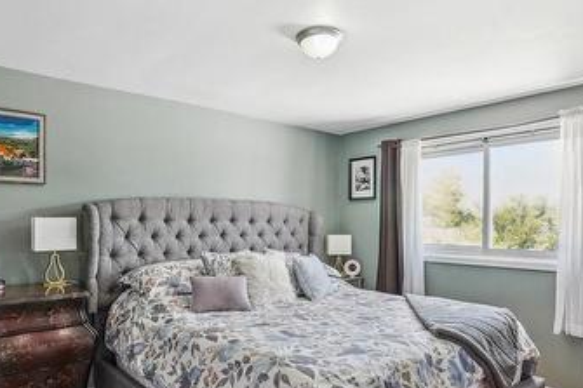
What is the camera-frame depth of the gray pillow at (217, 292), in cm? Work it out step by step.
Edges: (191, 294), (248, 294)
True size across the view ≈ 37.4 cm
Size in the image = 248 - 191 = 57 px
Focal length ≈ 440 px
Depth = focal length · true size / size in the image = 440 · 37.4 / 57 = 288.7 cm
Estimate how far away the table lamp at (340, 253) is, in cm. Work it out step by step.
Edges: (339, 234), (339, 272)
True size across the view ≈ 40.0 cm
Size in the image = 272 - 234 = 38 px
Depth = focal length · true size / size in the image = 440 · 40.0 / 38 = 463.2 cm
